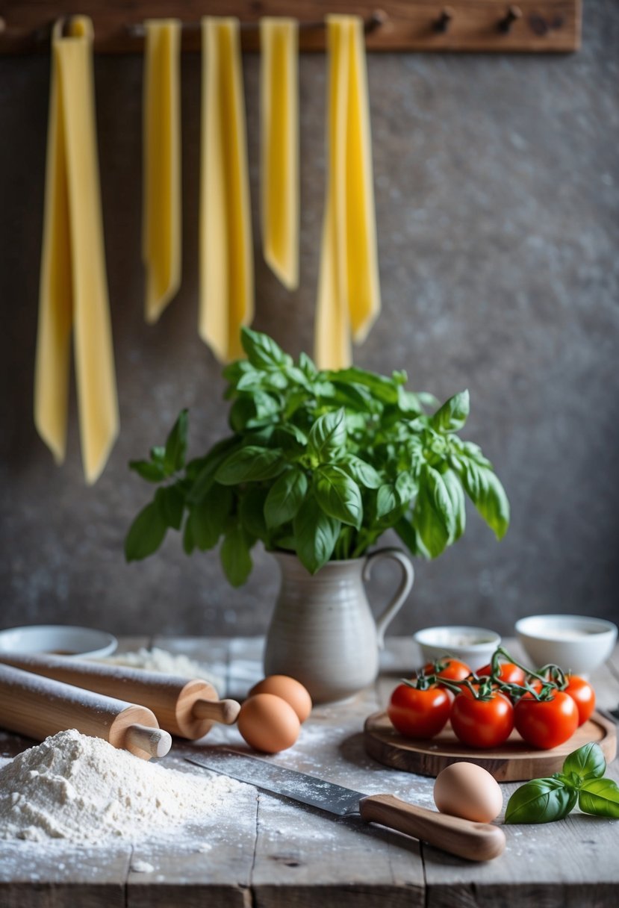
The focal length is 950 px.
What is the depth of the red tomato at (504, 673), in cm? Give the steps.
Edge pixels: (476, 670), (524, 680)
True span parallel to the image plane ~ 6.2 cm
Apparent span = sqrt((524 - 476)**2 + (680 - 670)**2) = 49 px
Depth = focal length * true span / apparent span = 950 * 6.2 / 49 = 120.2 cm
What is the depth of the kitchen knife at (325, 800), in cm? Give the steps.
Edge pixels: (186, 758), (505, 849)
True span parallel to the image plane ~ 33.1 cm
Apparent span = sqrt((505 - 186)**2 + (849 - 758)**2) = 332 px
Depth = focal length * true span / apparent span = 950 * 33.1 / 332 = 94.7 cm
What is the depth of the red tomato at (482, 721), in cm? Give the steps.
Edge pixels: (450, 717), (514, 717)
True span parallel to the image plane ~ 7.4 cm
Apparent span = 514 - 450 = 64 px
Depth = focal length * true span / apparent span = 950 * 7.4 / 64 = 109.8 cm
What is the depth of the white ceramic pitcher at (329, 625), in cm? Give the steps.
Edge pixels: (338, 561), (338, 701)
True span parallel to the image plane ~ 19.5 cm
Apparent span = 701 - 561 = 140 px
Depth = focal length * true span / apparent span = 950 * 19.5 / 140 = 132.3 cm
